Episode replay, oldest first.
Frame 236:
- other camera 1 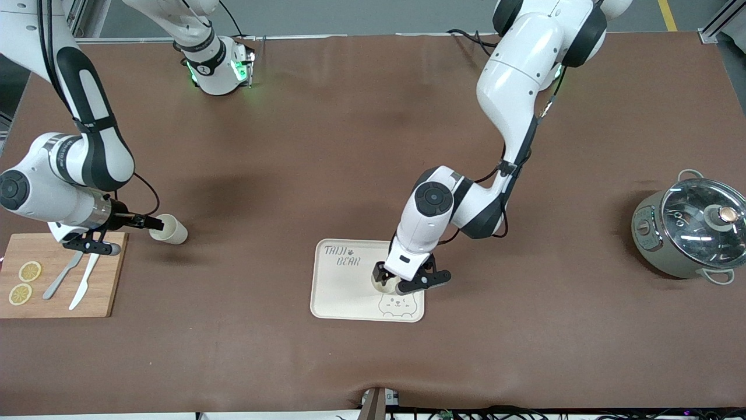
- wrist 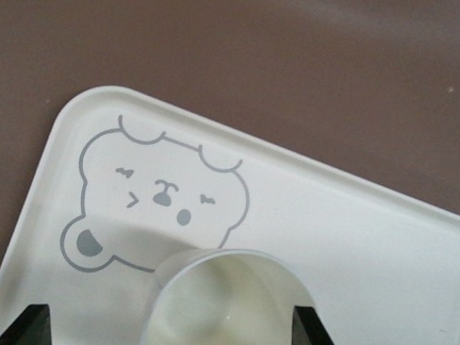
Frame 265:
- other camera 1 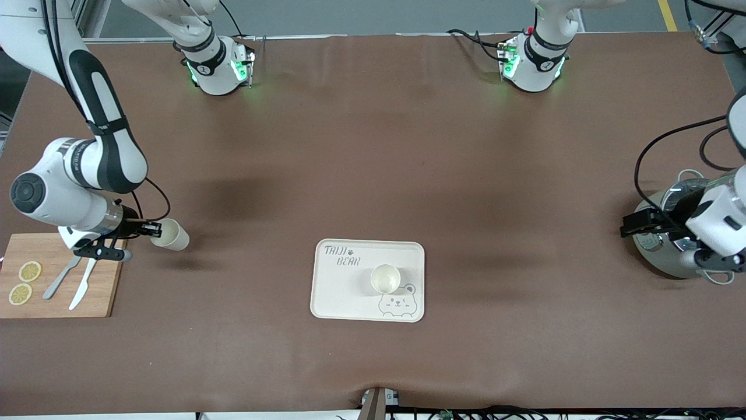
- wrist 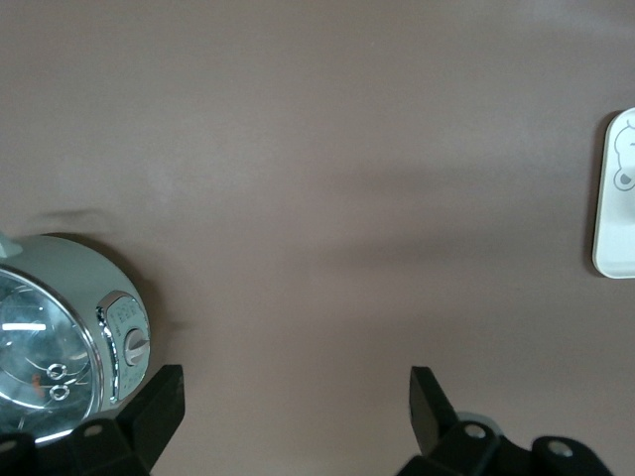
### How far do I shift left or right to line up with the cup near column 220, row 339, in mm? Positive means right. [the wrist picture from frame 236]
24

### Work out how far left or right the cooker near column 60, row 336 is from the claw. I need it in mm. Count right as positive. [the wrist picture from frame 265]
-293

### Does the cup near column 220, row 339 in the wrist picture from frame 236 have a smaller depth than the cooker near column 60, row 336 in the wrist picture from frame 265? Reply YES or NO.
YES

